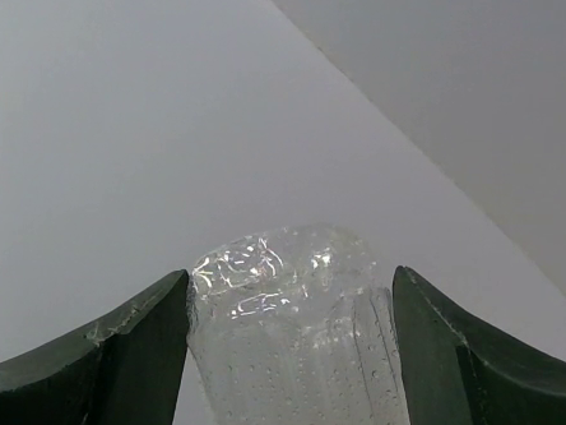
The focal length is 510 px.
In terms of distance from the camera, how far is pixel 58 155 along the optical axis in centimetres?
48.6

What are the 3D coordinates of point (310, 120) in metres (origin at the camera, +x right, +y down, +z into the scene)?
(0.031, -0.101, 0.554)

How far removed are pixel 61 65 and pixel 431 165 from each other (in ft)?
1.32

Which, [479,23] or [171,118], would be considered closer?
[479,23]

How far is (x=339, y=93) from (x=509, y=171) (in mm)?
201

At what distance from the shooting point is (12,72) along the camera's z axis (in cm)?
49.4

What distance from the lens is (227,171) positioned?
1.730ft

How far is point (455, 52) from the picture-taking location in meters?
0.44

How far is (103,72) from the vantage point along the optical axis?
1.680ft

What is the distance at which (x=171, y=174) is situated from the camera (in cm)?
51.4

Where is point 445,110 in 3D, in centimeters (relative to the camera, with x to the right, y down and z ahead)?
(16.5, -10.4, 50.4)

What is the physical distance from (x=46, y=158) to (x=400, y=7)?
0.36 metres

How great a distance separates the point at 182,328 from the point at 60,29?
18.57 inches

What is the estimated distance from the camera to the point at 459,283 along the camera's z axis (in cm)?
54.6

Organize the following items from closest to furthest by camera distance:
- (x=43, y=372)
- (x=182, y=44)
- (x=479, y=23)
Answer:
(x=43, y=372), (x=479, y=23), (x=182, y=44)

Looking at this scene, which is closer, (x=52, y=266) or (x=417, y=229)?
(x=52, y=266)

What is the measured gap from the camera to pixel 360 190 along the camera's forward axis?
552mm

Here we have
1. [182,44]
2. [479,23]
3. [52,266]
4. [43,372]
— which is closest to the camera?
[43,372]

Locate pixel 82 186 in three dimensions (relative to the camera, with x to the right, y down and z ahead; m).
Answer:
(-0.190, -0.024, 0.489)

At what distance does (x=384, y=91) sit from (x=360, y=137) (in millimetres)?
56

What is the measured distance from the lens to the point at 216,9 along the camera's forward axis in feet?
1.81

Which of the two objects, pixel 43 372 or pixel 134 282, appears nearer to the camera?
pixel 43 372
